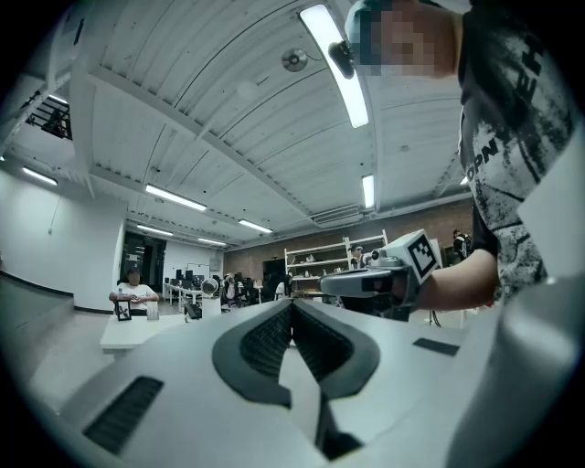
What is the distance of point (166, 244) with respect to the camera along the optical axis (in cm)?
425.9

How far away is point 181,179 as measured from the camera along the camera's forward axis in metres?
2.164

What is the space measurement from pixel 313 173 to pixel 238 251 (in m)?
4.751

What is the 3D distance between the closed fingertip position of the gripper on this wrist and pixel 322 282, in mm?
100

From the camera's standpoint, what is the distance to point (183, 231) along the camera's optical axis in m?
4.260

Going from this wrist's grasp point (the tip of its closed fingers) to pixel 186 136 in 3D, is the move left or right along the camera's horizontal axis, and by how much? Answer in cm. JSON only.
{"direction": "left", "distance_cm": 148.3}

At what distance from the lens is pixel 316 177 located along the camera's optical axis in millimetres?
2585

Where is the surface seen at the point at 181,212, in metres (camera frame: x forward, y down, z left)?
(3.344, -0.614, 3.183)

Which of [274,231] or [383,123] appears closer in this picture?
[383,123]

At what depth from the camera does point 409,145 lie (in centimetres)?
169.0

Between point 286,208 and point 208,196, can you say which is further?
point 286,208

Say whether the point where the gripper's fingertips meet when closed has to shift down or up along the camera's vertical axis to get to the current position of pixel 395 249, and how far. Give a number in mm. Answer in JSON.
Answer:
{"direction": "up", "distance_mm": 29}

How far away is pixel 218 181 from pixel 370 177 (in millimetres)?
2763

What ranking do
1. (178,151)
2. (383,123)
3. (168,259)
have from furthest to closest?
(168,259), (178,151), (383,123)

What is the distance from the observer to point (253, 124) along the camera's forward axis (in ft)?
4.834

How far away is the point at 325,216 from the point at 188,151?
351.5 centimetres

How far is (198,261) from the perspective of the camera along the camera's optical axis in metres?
4.994

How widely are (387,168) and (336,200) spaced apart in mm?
1449

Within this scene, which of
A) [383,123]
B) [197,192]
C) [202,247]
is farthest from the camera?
[202,247]

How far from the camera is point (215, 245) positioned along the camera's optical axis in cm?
526.4

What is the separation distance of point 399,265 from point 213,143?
7.002ft

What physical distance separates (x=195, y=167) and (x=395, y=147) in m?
3.440

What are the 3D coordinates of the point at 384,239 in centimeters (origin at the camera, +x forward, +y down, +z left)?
(316.5, 15.8, -236.6)

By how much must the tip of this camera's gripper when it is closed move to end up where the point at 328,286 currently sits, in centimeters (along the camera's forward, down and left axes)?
(8.4, 2.5, -4.6)

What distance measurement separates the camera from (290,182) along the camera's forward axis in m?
2.689

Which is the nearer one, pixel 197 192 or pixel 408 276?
pixel 408 276

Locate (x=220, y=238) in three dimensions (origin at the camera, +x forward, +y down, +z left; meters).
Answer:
(5.175, 0.173, 2.850)
